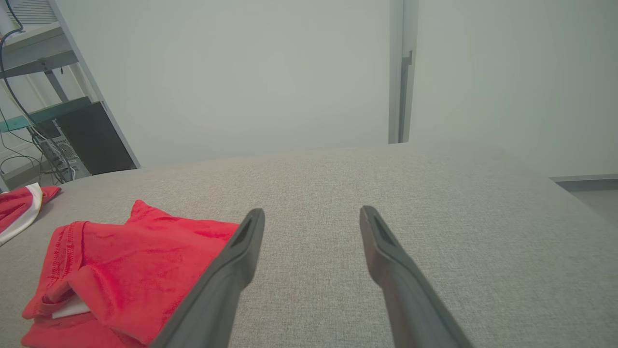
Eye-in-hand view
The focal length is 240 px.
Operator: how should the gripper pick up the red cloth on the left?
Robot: Pinch a raised fold of the fabric between the fingers and lift slowly so it doesn't drag or snag.
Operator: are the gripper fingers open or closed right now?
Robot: The gripper fingers are open, with a clear gap between them.
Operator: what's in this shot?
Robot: A wrist-camera view of two dark gripper fingers over a grey textured surface, with red and white fabric on the left, pale wall panels behind and some cables and equipment at the upper left.
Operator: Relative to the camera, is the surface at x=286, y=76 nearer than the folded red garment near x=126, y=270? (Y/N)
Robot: N
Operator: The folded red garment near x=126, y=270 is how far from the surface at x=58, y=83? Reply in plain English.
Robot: Taking depth into account, the surface at x=58, y=83 and the folded red garment near x=126, y=270 are 208.8 centimetres apart.
